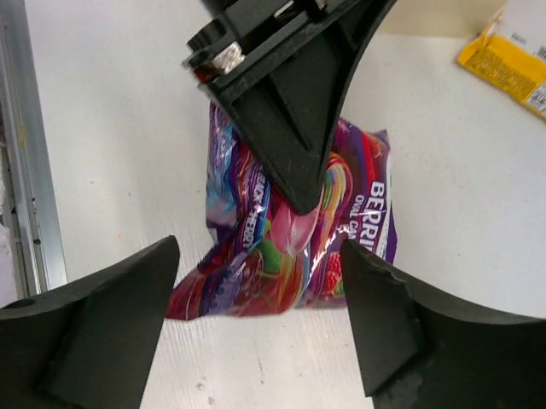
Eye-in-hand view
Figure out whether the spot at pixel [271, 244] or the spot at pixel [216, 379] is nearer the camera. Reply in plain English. The spot at pixel [271, 244] is nearer the lens.
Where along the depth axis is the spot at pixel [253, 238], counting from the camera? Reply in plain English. Maybe 16.4 cm.
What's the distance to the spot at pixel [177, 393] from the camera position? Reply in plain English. Estimated at 29.5 cm.
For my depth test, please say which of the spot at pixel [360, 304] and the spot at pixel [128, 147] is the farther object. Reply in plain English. The farther one is the spot at pixel [128, 147].
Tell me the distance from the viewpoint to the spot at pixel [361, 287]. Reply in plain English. The depth is 11.2 cm.
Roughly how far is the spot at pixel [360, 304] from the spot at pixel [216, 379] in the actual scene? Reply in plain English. 23.5 cm or so.
